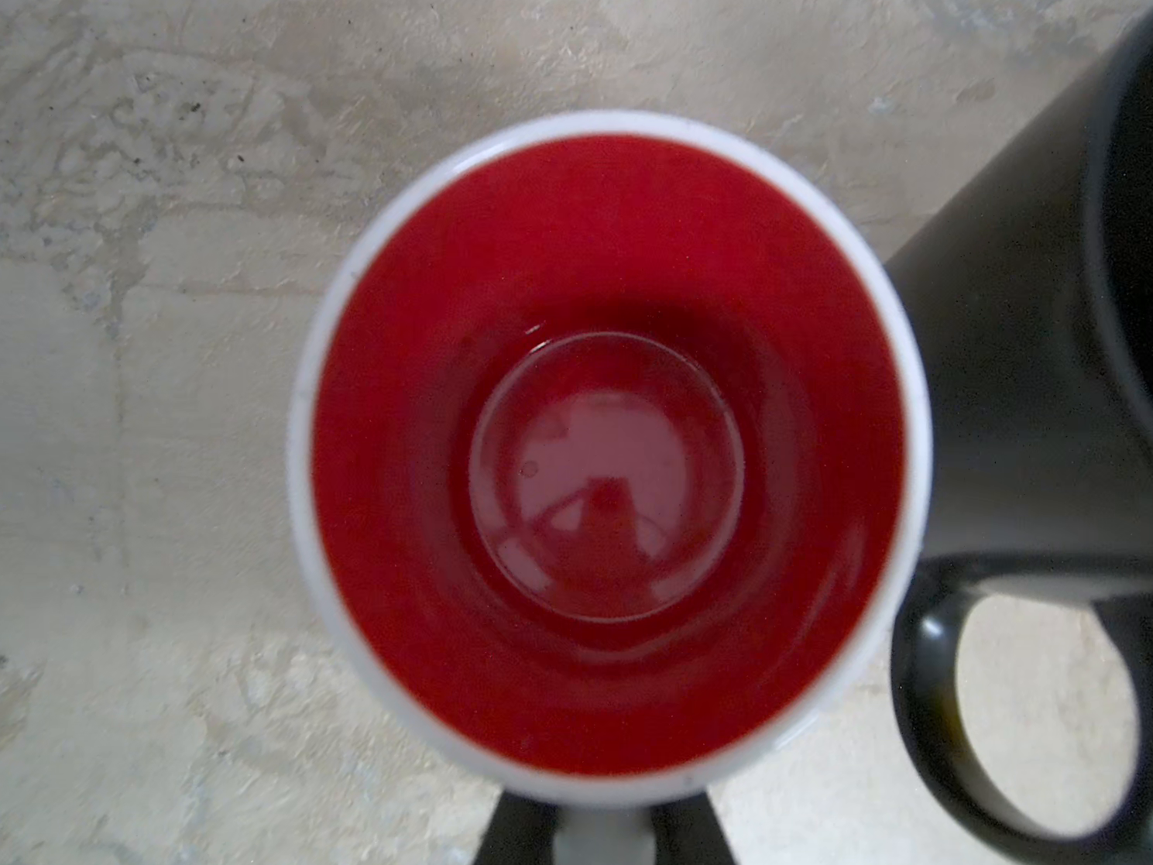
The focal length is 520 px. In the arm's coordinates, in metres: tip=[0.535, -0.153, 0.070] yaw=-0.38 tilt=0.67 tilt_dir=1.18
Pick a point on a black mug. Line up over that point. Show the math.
Black mug: at (1116, 482)
Going straight down, the gripper lands at: (610, 745)
Error right in the image ~ 0.057 m
Error up in the image ~ 0.038 m
Image right, in the arm's axes = (cos(yaw), sin(yaw)) = (cos(-0.38), sin(-0.38)) = (0.929, -0.371)
Image up, in the arm's axes = (-sin(yaw), cos(yaw)) = (0.371, 0.929)
Move = error right * image right + error up * image up = 0.057 * (0.929, -0.371) + 0.038 * (0.371, 0.929) = (0.067, 0.014) m
New position = tip + move = (0.535, -0.153) + (0.067, 0.014) = (0.602, -0.139) m
Distance to move = sqrt(0.067**2 + 0.014**2) = 0.068 m
Lined up already (within 0.02 m)? 0.068 >= 0.02, so no
